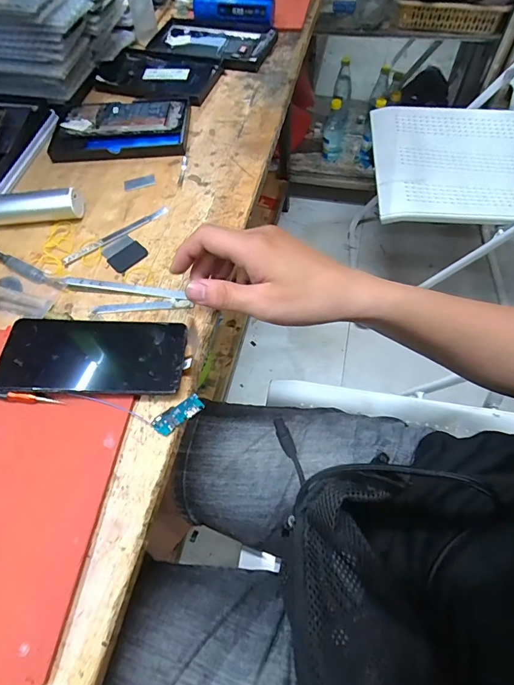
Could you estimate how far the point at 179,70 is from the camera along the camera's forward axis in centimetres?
59.4

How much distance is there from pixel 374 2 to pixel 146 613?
50.71 inches

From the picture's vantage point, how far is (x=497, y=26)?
96.3 centimetres

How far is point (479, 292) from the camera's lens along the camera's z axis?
1260 millimetres

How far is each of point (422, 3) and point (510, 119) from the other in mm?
356

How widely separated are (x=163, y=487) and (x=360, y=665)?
0.181 metres

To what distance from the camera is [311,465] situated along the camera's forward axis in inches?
17.71

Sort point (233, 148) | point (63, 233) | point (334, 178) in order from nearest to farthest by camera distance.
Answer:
point (63, 233) → point (233, 148) → point (334, 178)

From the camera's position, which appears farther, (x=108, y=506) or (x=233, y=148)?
(x=233, y=148)

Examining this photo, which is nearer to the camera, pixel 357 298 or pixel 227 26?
pixel 357 298

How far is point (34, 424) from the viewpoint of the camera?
0.342m

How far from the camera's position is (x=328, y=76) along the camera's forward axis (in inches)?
59.41

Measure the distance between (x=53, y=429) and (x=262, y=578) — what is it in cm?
27.4

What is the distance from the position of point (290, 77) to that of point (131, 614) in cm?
69.1

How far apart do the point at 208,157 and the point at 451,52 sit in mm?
1105

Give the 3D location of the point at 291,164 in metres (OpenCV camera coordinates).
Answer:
(0.122, -0.624, 1.401)

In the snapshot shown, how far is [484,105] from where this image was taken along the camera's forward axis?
1048 millimetres

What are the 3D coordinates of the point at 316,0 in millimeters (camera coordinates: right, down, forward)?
(107, -613, 711)

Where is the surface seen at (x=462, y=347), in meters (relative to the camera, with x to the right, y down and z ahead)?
(0.180, 0.004, 0.355)

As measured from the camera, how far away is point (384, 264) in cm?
137.4

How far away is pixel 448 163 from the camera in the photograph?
3.099ft

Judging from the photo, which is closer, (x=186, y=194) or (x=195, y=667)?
(x=195, y=667)

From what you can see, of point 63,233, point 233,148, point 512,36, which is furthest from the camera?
point 512,36
